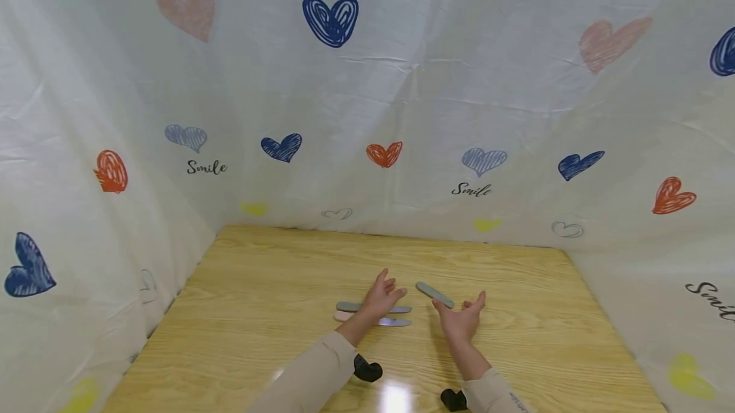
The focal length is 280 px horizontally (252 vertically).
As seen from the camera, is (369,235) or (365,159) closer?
(365,159)

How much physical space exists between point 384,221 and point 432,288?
0.23 m

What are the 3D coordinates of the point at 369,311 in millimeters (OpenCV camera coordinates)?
(3, 220, 531)

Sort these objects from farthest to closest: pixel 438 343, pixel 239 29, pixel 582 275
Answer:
pixel 582 275, pixel 438 343, pixel 239 29

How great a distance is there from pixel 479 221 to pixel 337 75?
533 mm

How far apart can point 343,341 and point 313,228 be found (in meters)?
0.43

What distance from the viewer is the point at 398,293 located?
600mm

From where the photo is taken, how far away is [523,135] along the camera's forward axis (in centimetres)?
51.6

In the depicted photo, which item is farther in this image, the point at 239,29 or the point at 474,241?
the point at 474,241

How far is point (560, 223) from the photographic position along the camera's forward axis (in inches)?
30.46

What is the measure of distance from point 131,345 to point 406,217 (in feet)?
2.09

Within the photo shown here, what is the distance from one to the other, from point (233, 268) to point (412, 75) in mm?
629

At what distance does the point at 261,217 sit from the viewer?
2.631 feet

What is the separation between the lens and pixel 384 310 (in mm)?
549

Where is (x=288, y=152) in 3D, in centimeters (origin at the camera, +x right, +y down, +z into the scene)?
(-16.6, -12.5, 58.6)

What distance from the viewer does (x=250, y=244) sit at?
30.66 inches

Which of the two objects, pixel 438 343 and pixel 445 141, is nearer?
pixel 445 141

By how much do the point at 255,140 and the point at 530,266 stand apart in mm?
800

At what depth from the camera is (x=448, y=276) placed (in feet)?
2.40

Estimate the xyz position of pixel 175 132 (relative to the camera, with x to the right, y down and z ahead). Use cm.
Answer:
(-38.7, -16.5, 56.7)

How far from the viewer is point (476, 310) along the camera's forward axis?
1.905 feet

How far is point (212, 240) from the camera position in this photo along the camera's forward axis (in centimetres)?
77.7

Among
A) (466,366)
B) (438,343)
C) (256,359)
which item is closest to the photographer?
(466,366)
